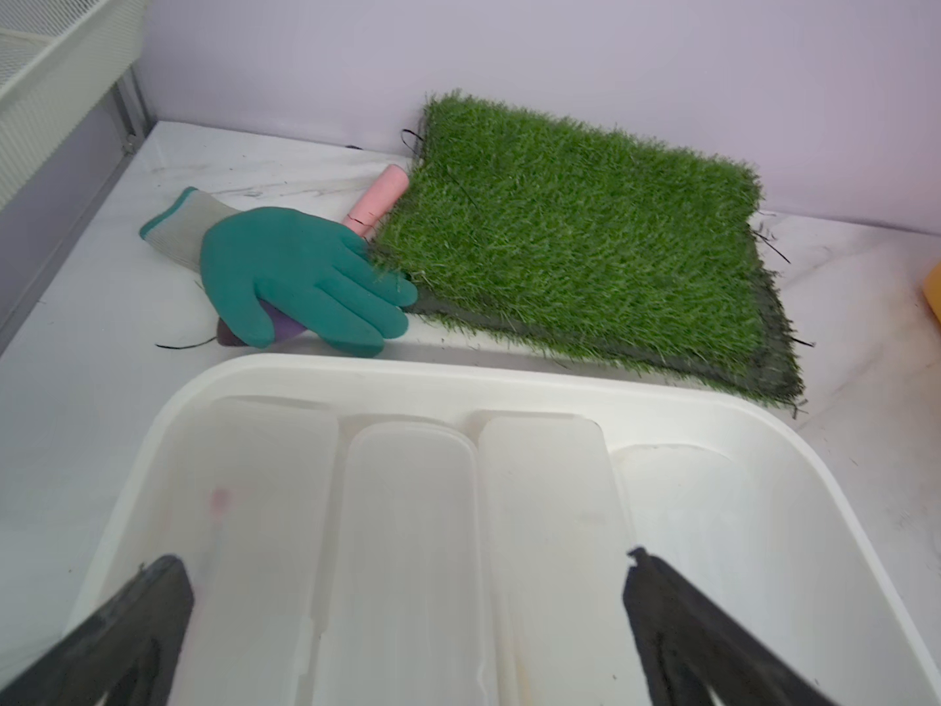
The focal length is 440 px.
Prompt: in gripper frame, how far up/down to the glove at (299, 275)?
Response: 27 mm down

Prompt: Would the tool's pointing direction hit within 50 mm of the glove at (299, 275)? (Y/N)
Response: N

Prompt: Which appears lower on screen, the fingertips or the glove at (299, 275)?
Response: the fingertips

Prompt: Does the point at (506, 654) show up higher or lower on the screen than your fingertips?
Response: lower

